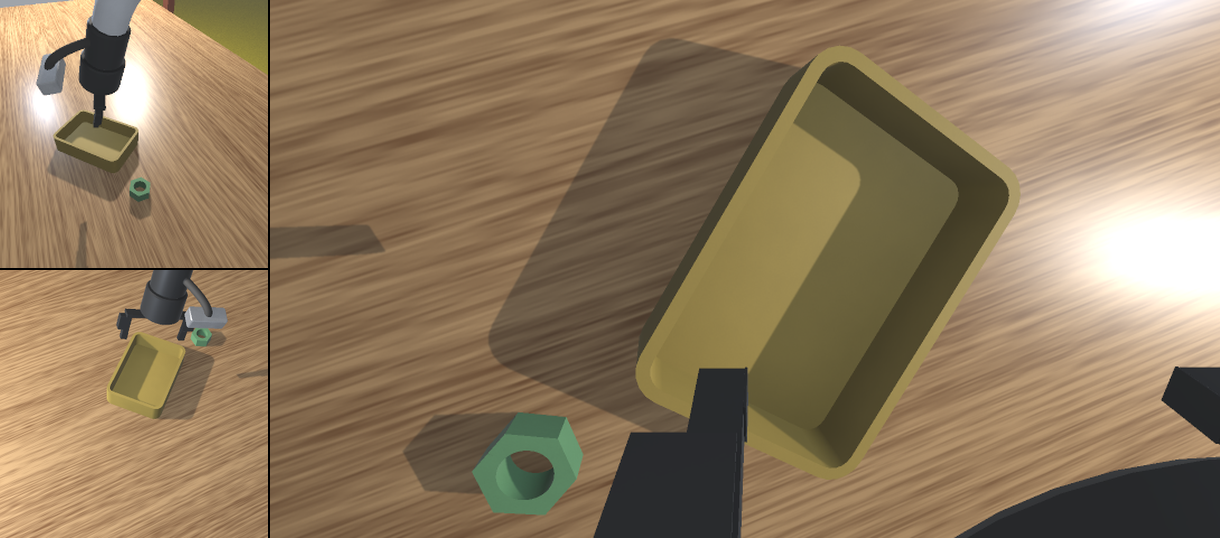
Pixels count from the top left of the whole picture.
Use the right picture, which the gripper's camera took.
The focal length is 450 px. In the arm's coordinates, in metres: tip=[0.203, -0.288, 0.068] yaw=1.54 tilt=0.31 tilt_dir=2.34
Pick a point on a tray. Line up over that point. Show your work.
Tray: pixel (829, 262)
Where the gripper would land: (801, 283)
Error right in the picture ~ 0.015 m
Error up in the picture ~ 0.010 m
Picture right, in the arm's axes = (cos(yaw), sin(yaw)) = (cos(1.54), sin(1.54)) = (0.031, 1.000)
Picture up, in the arm's axes = (-sin(yaw), cos(yaw)) = (-1.000, 0.031)
Move = error right * picture right + error up * picture up = 0.015 * (0.031, 1.000) + 0.010 * (-1.000, 0.031) = (-0.010, 0.015) m
Target = tip + move = (0.203, -0.288) + (-0.010, 0.015) = (0.193, -0.273) m
Length of the move = sqrt((-0.010)**2 + 0.015**2) = 0.018 m
Lined up to begin with (within 0.02 m)? 0.018 < 0.02, so yes
